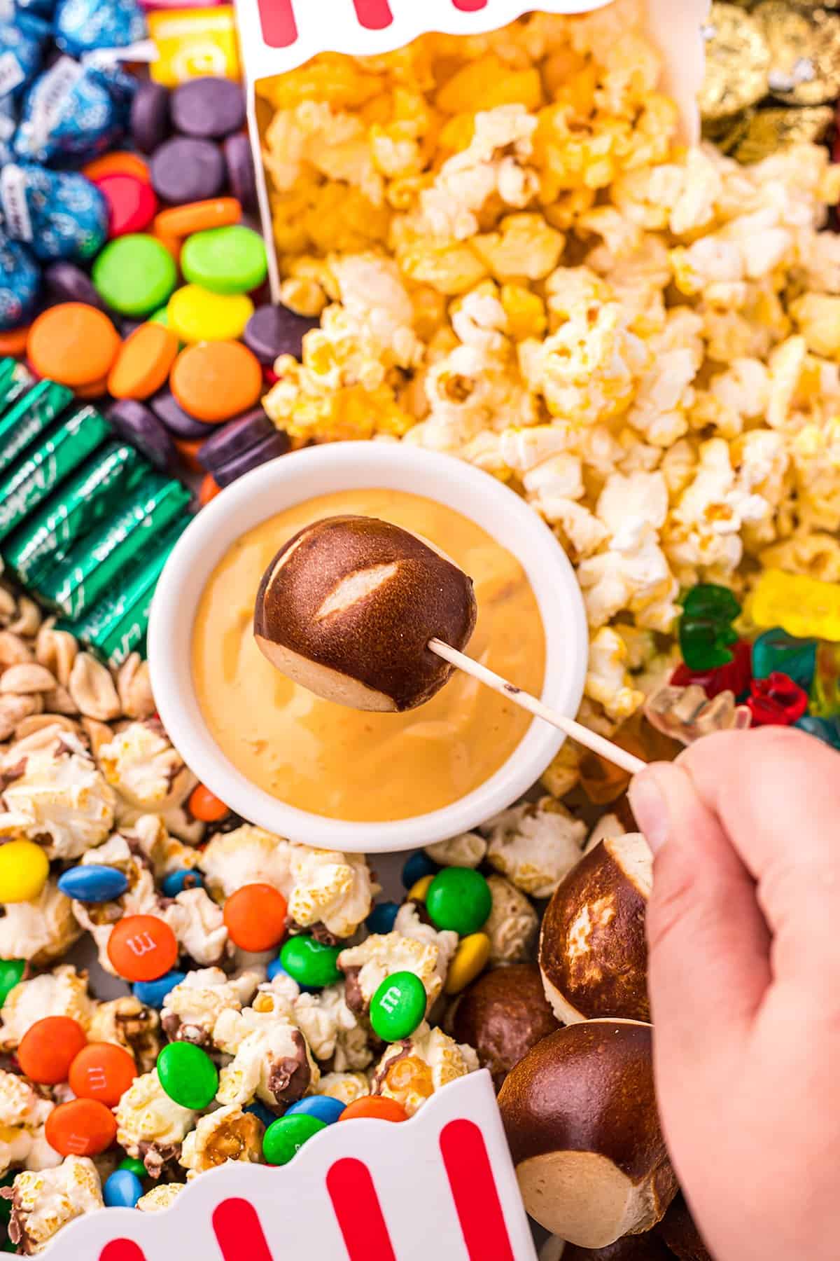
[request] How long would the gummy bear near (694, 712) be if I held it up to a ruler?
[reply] 22 mm.
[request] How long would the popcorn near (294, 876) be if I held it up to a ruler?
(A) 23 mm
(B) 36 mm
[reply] (B)
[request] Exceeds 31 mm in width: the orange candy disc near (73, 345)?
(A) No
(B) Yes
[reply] (A)
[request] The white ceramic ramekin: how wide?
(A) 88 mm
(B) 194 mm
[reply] (A)
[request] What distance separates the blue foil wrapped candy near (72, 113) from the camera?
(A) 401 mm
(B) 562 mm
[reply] (A)
